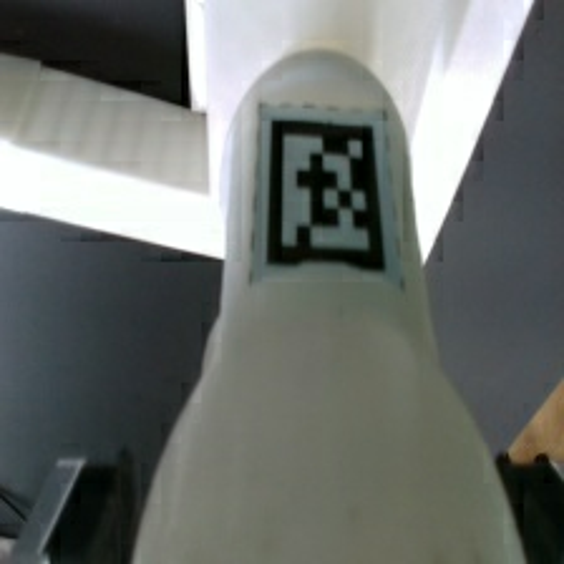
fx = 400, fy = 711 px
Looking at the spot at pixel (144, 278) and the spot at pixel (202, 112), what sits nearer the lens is the spot at pixel (202, 112).
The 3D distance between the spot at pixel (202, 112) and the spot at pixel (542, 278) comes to 20.3 cm.
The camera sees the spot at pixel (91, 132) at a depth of 16.3 cm.
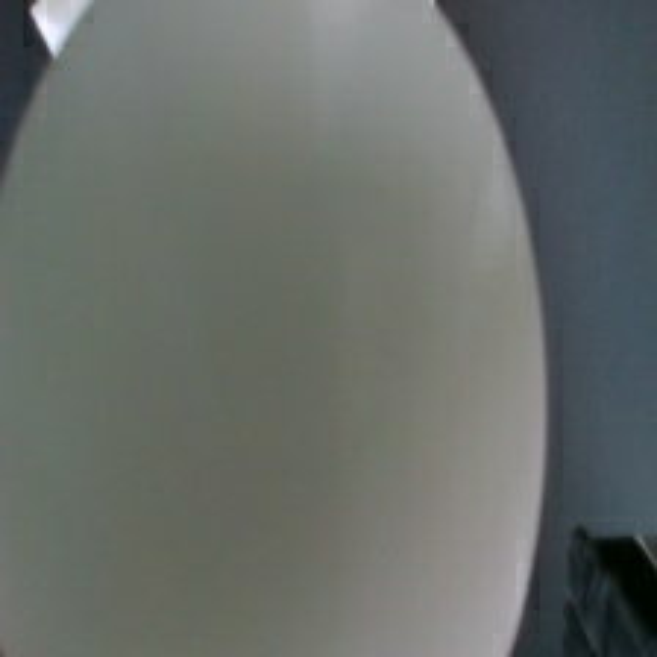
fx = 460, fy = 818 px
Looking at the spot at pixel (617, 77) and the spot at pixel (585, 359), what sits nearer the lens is the spot at pixel (617, 77).
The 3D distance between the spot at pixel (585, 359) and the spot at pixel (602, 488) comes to 6.3 cm.
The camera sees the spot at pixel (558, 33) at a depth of 19.1 cm.
